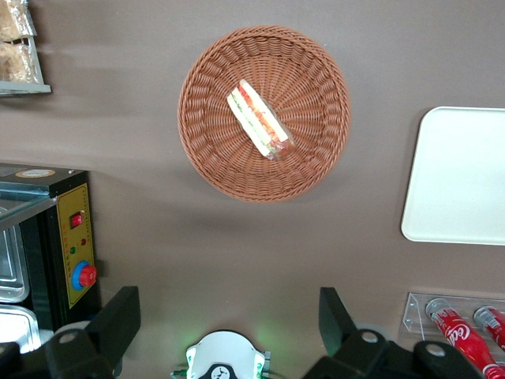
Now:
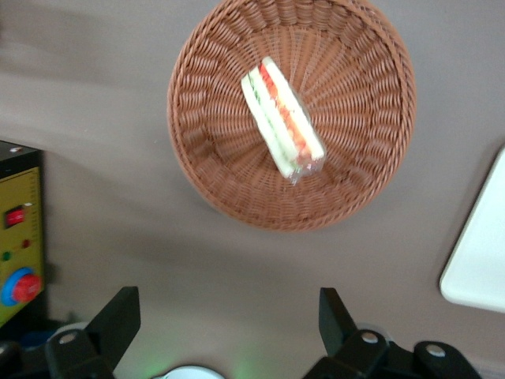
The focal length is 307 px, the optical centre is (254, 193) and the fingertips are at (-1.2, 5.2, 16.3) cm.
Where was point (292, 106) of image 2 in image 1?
[263, 109]
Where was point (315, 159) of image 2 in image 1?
[282, 140]
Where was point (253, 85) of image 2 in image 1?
[235, 100]
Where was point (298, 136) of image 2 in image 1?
[269, 128]
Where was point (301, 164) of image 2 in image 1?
[273, 145]
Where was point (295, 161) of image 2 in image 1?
[269, 144]
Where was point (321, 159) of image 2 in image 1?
[287, 141]
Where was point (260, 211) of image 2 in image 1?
[254, 189]
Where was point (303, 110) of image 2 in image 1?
[271, 111]
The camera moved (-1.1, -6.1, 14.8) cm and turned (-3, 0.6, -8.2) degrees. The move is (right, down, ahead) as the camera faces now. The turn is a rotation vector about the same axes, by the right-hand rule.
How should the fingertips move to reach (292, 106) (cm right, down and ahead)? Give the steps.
Match in image 1: (263, 109)
Lens distortion: small
Corrected for the turn = (263, 109) rotated by (3, -0.6, 8.2) degrees = (273, 94)
Disparity in x = 273 - 292 = -19 px
Pixels from centre = 273 - 254 = 19 px
Depth = (focal length * move right - pixels from centre * move ahead) / disparity = (307 * (-1.1) - 19 * 14.8) / (-19) = (-337.7 - 281.2) / (-19) = -618.9 / (-19) = 32.6 cm
Right of the camera = (x - centre x) * depth / focal length = (292 - 254) * 32.6 / 307 = 4.0 cm
Down from the camera = (y - centre y) * depth / focal length = (106 - 193) * 32.6 / 307 = -9.2 cm
From the fingertips = (right, down, depth) - fingertips = (4.0, -9.2, 32.6) - (-1.2, 5.2, 16.3) = (5.2, -14.4, 16.3) cm
Is that point where the fingertips would close? no
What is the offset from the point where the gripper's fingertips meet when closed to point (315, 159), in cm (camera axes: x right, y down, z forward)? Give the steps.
Match in image 1: (282, 140)
Lens distortion: small
Corrected for the turn = (282, 140) rotated by (3, -0.6, 8.2) degrees = (288, 128)
Disparity in y = 128 - 159 = -31 px
Pixels from centre = 128 - 193 = -65 px
Depth = (focal length * move down - pixels from centre * move ahead) / disparity = (307 * (-6.1) - (-65) * 14.8) / (-31) = (-1872.7 - (-962)) / (-31) = -910.7 / (-31) = 29.4 cm
Right of the camera = (x - centre x) * depth / focal length = (315 - 254) * 29.4 / 307 = 5.8 cm
Down from the camera = (y - centre y) * depth / focal length = (159 - 193) * 29.4 / 307 = -3.3 cm
From the fingertips = (right, down, depth) - fingertips = (5.8, -3.3, 29.4) - (-1.2, 5.2, 16.3) = (7.0, -8.5, 13.1) cm
Is that point where the fingertips would close? no
